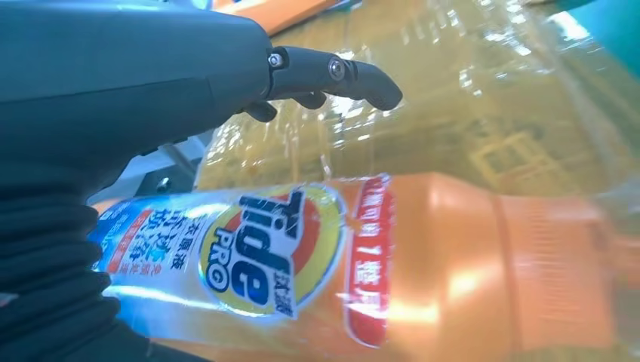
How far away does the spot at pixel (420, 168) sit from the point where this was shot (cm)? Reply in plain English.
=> The spot at pixel (420, 168) lies at roughly 21.1 cm from the camera.
